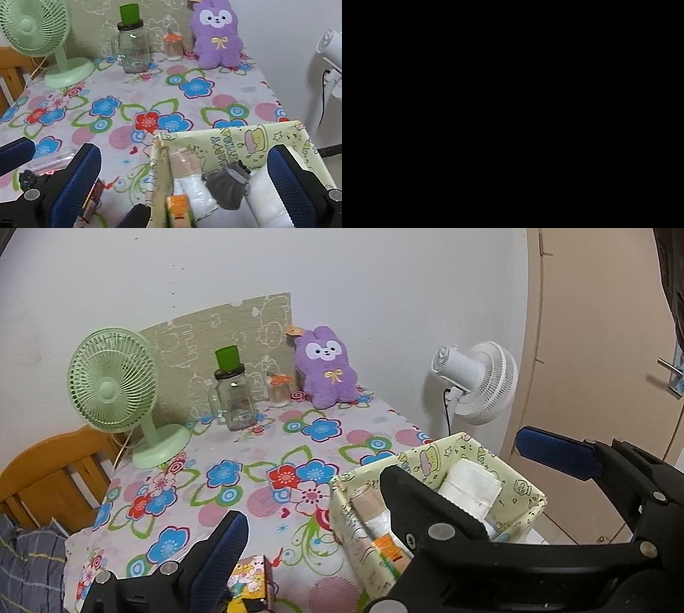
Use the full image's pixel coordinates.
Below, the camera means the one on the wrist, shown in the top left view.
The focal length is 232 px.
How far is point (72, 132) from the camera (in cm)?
43.3
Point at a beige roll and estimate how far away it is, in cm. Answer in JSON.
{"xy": [183, 165], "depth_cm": 27.1}
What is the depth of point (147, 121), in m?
0.46
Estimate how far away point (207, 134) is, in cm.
27.8
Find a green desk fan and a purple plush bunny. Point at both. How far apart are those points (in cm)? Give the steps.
Green desk fan: at (39, 30), depth: about 46.9 cm
Purple plush bunny: at (217, 34), depth: about 60.5 cm
Offset across the image: about 43.9 cm
Depth offset = 60.5 - 46.9 = 13.6 cm
Straight-line distance = sqrt(offset across the image^2 + depth offset^2) = sqrt(43.9^2 + 13.6^2) = 46.0 cm
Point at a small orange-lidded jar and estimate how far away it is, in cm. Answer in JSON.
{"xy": [173, 47], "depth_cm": 66.5}
